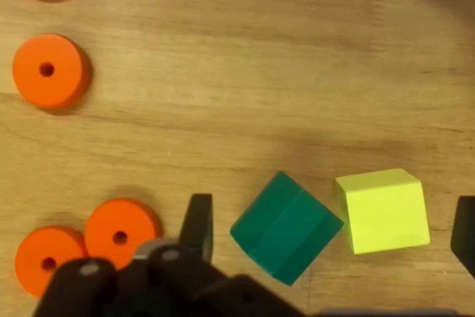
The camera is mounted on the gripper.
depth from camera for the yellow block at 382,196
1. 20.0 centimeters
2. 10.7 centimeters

1

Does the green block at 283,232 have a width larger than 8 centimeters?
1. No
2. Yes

1

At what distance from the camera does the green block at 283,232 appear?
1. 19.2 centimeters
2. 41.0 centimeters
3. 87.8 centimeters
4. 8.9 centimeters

1

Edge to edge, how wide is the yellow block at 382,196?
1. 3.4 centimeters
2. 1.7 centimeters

1

